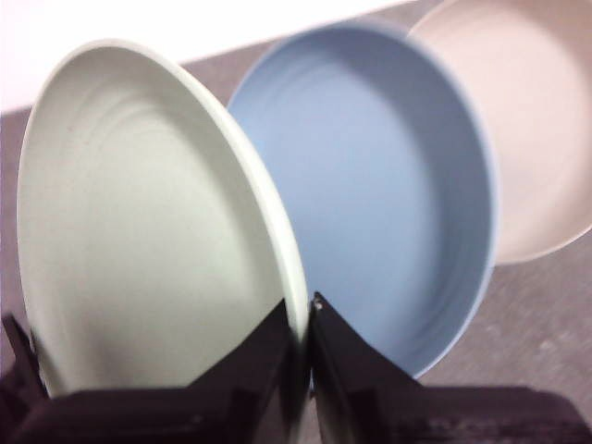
The segment joining the blue plate located at [388, 204] and point [461, 246] has a length of 5 centimetres.
Between point [503, 204] and point [481, 330], the distance is 10 centimetres.
The depth of point [98, 216] is 20 centimetres.
Measured from the camera, the blue plate located at [388, 204] is 24 centimetres away.
Point [411, 344] appears at a camera distance of 22 centimetres.
The distance separating point [457, 318] and point [98, 216] is roughly 18 centimetres.
